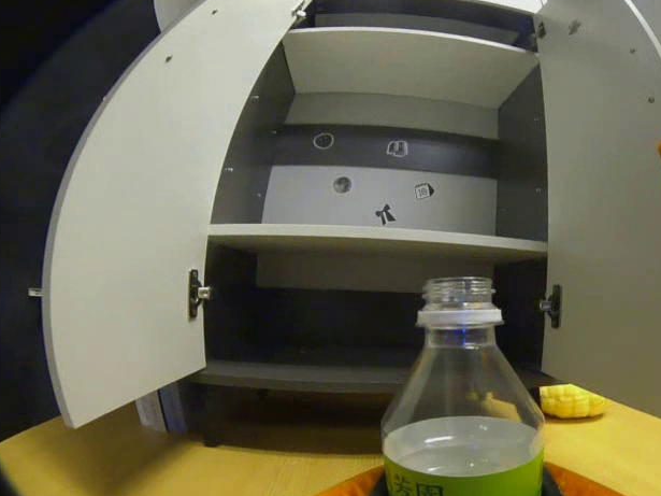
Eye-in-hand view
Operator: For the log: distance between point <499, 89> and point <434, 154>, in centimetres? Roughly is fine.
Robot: 23
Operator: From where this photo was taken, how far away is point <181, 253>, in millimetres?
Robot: 401
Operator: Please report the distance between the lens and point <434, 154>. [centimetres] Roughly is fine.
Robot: 72
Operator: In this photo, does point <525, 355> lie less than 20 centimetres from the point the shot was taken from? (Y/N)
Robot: N.
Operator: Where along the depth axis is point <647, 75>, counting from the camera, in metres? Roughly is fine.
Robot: 0.20
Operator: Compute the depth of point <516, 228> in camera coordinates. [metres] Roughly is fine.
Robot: 0.55
